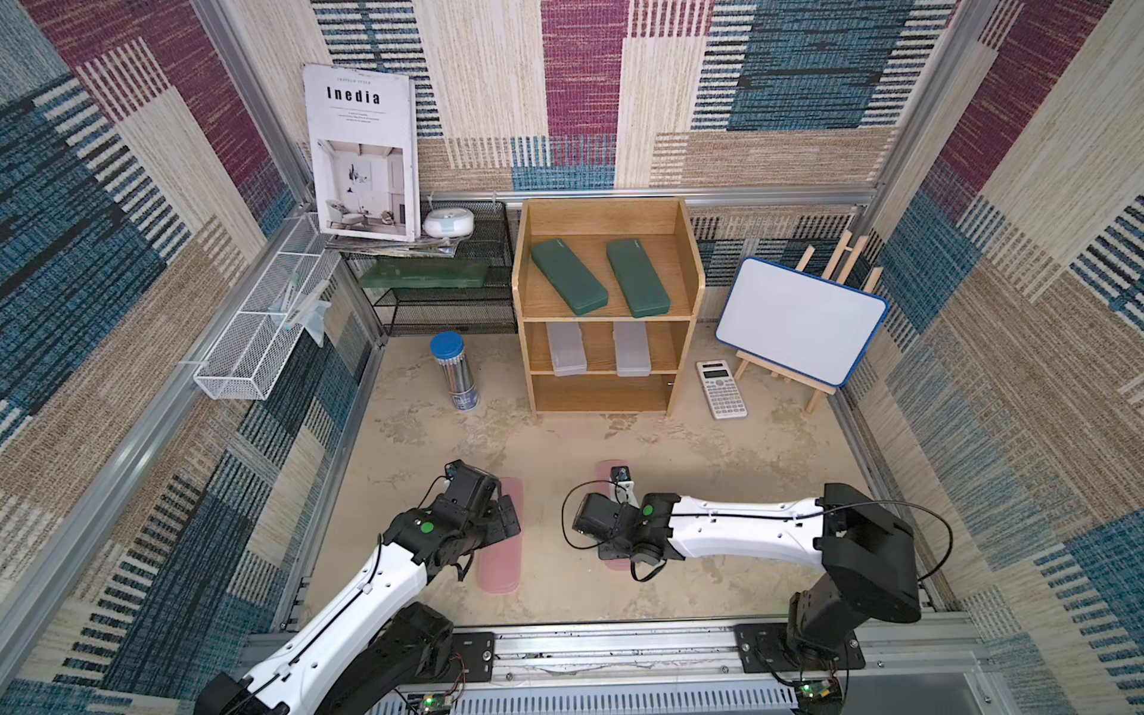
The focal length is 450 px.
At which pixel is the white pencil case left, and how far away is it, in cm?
(567, 350), 93.3 cm
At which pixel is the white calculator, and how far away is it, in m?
(721, 391), 1.076 m
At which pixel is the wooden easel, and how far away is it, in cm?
(745, 358), 106.5 cm
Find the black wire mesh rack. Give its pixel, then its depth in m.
(403, 311), 1.208 m
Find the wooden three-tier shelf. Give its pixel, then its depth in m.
(614, 288), 0.858 m
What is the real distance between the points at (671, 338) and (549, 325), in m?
0.265
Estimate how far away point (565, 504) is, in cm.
74.0
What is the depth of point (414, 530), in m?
0.562
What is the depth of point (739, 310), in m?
1.033
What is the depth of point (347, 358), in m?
1.130
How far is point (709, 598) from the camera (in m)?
0.812
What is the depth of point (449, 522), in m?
0.616
